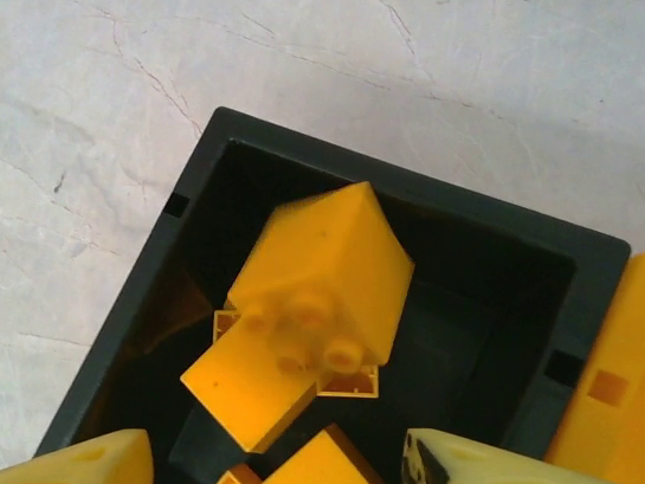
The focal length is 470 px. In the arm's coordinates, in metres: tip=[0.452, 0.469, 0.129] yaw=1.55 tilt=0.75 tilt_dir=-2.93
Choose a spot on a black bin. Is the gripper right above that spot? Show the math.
Black bin: pixel (488, 247)
Spot straight below the gripper: (319, 433)
Gap right in the picture ≈ 0.053 m
Gap up in the picture ≈ 0.051 m
Picture right, in the arm's axes = (cos(yaw), sin(yaw)) = (cos(1.55), sin(1.55)) = (0.021, 1.000)
Picture up, in the arm's axes = (-sin(yaw), cos(yaw)) = (-1.000, 0.021)
Move = gap right * picture right + gap up * picture up = 0.053 * (0.021, 1.000) + 0.051 * (-1.000, 0.021) = (-0.050, 0.054) m
Goal = tip + move = (0.452, 0.469) + (-0.050, 0.054) = (0.402, 0.523) m
Distance to move = sqrt((-0.050)^2 + 0.054^2) = 0.074 m
Lined up (within 0.02 m)? 0.074 >= 0.02, so no
